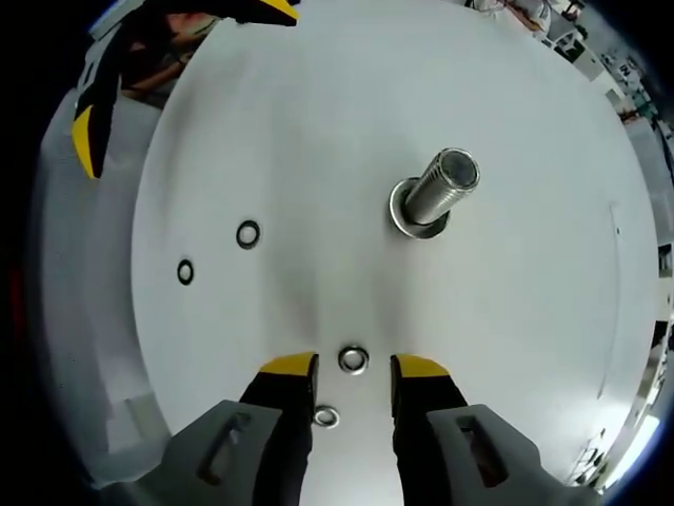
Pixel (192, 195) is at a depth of 140 mm.
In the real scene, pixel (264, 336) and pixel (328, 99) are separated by 177 mm, point to point.
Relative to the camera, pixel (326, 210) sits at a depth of 134 mm.
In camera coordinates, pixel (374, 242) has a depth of 132 mm.
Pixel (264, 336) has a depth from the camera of 130 mm.
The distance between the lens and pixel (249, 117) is 144 mm.
